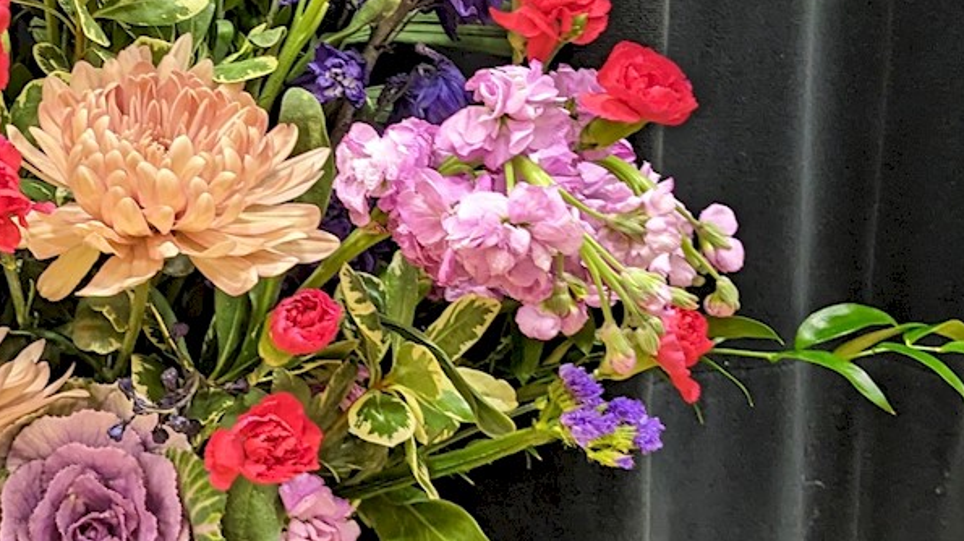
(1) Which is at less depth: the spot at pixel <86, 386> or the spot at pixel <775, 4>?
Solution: spot at pixel <86, 386>
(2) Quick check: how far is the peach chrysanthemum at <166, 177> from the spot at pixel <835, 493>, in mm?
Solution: 650
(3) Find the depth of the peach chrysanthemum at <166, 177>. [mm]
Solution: 893
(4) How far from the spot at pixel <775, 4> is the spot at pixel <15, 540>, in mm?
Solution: 574
